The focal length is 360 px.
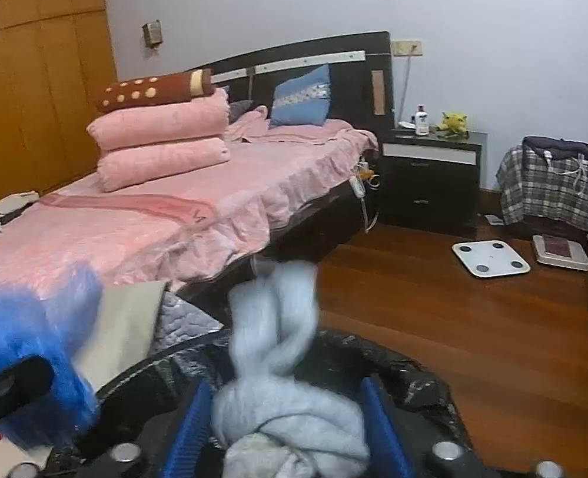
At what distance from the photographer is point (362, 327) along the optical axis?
114.8 cm

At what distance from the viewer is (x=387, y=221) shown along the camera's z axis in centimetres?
183.3

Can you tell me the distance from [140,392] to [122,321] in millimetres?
162

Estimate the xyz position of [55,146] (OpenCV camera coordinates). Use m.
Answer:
(-2.246, -0.964, 2.840)

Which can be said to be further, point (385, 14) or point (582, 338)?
point (385, 14)

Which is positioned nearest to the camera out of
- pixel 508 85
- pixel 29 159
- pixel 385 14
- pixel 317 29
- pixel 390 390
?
pixel 390 390

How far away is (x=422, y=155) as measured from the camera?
158.0cm

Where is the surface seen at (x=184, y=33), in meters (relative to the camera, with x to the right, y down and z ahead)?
(-0.876, -1.732, 2.557)

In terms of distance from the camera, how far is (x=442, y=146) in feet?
4.95

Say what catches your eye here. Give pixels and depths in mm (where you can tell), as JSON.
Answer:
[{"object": "wood floor", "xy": [490, 358], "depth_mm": 920}, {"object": "dark nightstand", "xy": [432, 176], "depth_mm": 1589}, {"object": "bed", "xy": [197, 216], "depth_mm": 1024}, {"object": "white scale", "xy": [490, 258], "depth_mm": 1392}, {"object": "grey cloth", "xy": [285, 406]}]

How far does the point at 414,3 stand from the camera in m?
1.60

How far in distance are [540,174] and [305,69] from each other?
1.46 m

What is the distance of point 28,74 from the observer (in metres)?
2.42

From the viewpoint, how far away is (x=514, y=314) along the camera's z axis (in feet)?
3.52

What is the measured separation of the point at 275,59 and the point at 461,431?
2.39m

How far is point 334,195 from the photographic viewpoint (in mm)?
1557

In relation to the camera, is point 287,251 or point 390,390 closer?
point 390,390

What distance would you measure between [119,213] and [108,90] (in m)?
0.67
